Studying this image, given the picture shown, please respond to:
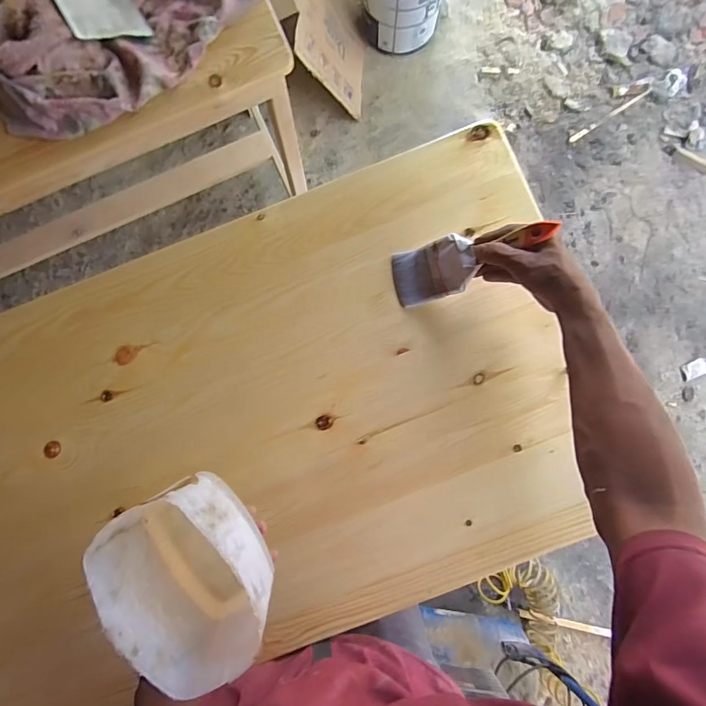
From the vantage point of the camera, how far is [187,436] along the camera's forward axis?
57.9 cm

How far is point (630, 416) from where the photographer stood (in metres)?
0.38

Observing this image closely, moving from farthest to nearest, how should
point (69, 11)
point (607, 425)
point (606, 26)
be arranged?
point (606, 26), point (69, 11), point (607, 425)

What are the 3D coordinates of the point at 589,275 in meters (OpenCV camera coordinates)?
(0.847, -0.274, 1.541)

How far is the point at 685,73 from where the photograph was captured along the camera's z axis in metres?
1.72

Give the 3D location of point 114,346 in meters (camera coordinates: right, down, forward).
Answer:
(-0.351, -0.009, 0.586)

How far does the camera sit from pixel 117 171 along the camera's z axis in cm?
146.2

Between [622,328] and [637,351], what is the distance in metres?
0.09

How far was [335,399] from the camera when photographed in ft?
1.87

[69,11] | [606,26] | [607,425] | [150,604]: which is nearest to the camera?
[150,604]

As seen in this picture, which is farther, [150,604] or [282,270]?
[282,270]

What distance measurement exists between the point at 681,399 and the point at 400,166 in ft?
4.77

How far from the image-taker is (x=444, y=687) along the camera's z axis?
0.50m

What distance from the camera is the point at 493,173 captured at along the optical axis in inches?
24.58

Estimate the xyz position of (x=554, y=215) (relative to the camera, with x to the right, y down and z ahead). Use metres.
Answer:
(0.702, -0.477, 1.508)

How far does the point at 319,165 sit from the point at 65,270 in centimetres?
96.9

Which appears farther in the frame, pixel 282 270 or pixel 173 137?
pixel 173 137

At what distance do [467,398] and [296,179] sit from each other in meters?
0.69

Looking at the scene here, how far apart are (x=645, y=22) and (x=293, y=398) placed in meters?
2.19

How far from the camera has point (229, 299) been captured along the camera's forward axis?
1.987ft

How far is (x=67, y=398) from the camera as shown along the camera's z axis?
0.57 m

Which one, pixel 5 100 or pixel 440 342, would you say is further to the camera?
pixel 5 100

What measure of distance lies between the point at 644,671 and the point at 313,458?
0.40 metres
